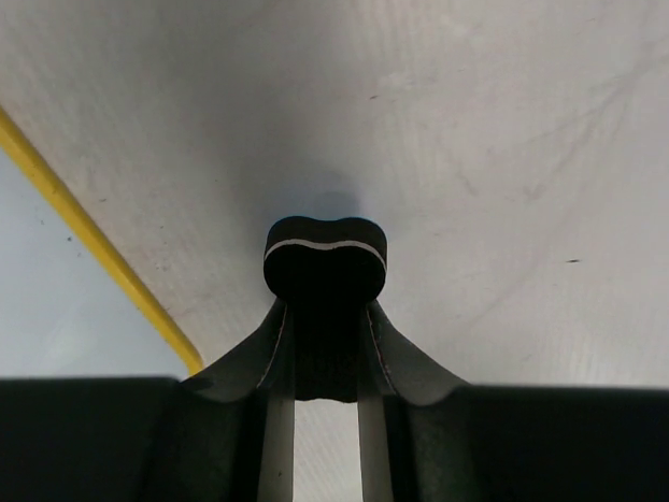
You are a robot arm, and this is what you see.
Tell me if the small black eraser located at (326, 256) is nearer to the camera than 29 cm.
yes
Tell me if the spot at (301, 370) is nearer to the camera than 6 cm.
no
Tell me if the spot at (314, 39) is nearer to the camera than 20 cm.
yes
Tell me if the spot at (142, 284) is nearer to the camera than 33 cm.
yes
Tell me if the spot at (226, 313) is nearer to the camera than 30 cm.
yes
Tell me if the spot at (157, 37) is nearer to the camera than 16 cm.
yes
